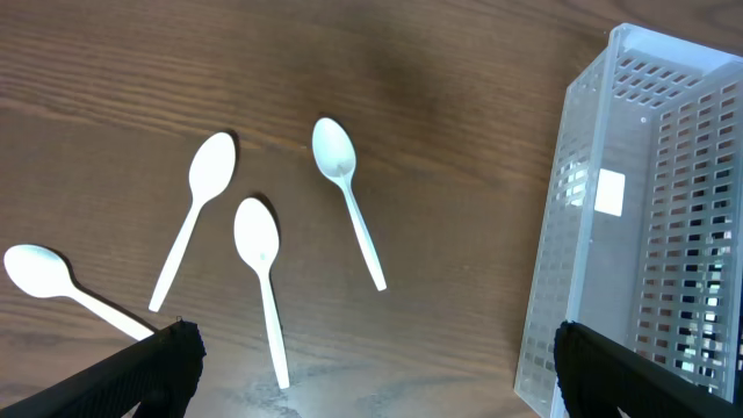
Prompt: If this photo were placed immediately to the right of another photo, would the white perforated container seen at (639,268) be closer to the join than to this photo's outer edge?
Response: no

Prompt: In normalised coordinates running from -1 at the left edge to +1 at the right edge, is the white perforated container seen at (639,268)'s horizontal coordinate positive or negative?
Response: positive

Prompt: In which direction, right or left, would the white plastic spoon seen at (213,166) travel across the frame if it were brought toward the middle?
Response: right

